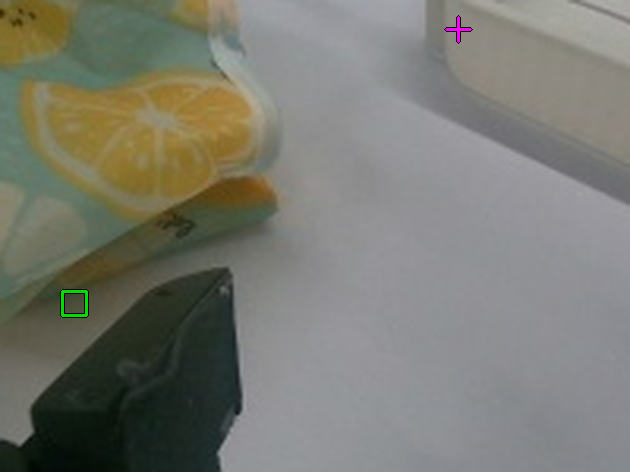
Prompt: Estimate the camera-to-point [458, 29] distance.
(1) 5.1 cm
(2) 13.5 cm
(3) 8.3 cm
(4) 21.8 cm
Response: 4

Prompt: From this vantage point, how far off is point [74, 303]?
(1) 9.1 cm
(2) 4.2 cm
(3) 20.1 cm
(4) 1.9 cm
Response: 3

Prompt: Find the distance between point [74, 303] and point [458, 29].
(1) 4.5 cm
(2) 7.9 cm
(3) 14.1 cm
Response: 3

